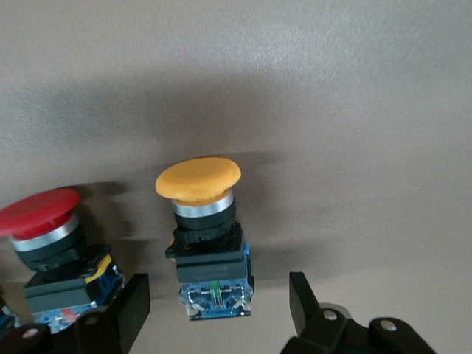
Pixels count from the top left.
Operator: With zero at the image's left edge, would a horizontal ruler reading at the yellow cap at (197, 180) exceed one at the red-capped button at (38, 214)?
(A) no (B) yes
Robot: (B)
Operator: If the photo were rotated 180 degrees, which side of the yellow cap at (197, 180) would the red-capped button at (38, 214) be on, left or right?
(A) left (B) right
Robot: (B)
